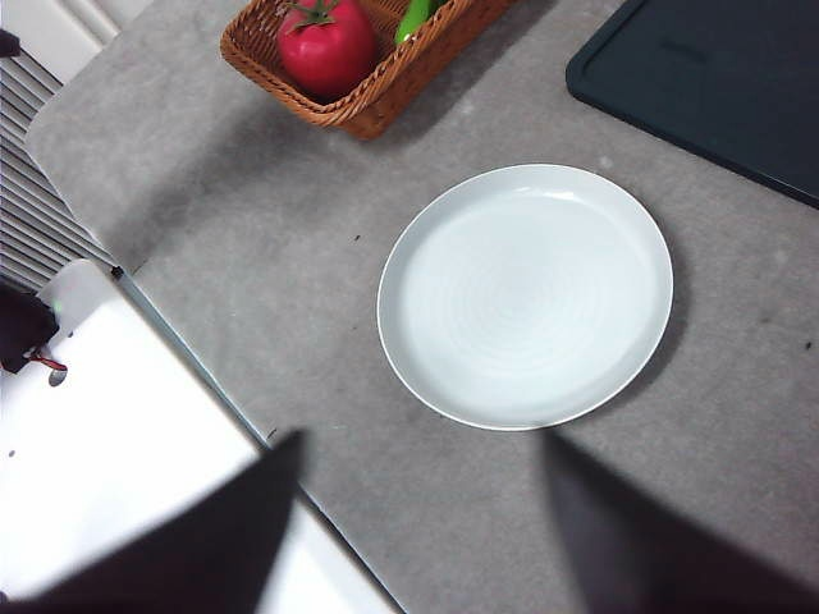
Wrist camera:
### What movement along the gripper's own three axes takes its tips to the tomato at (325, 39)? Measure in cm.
7.2 cm to the left, 10.2 cm up and 38.3 cm forward in the gripper frame.

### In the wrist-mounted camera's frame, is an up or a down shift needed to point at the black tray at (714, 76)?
It has to go up to point at the black tray at (714, 76).

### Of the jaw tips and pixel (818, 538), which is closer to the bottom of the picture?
Pixel (818, 538) is closer to the bottom edge than the jaw tips.

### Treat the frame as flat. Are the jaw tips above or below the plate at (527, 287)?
In the frame, the jaw tips are below the plate at (527, 287).

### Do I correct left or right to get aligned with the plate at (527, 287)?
I'm going with right.

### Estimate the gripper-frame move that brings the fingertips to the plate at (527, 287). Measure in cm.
Using the gripper's own axes, the move from the fingertips to the plate at (527, 287) is 7.0 cm to the right, 5.3 cm down and 25.1 cm forward.

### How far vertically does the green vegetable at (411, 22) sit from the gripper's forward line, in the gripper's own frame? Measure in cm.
Roughly 11.6 cm up.

